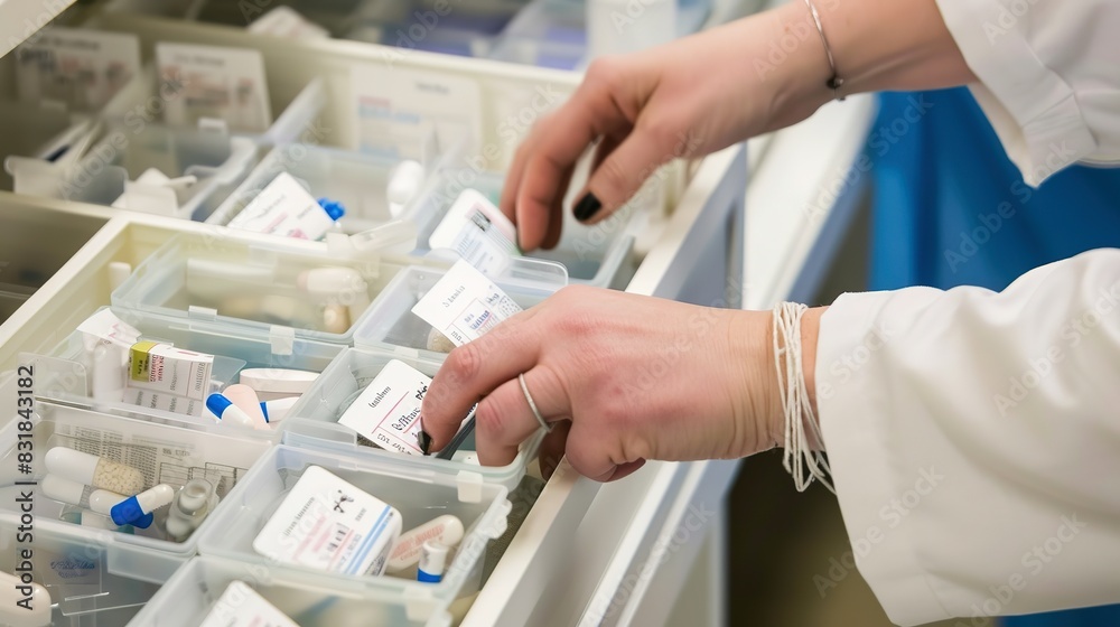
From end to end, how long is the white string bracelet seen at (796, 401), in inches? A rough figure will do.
3 inches
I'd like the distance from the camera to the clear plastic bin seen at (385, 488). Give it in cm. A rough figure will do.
73 centimeters
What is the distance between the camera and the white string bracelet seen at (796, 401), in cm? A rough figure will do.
72 centimeters
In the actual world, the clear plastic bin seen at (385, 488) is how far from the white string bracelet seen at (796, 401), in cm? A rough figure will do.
18 centimeters
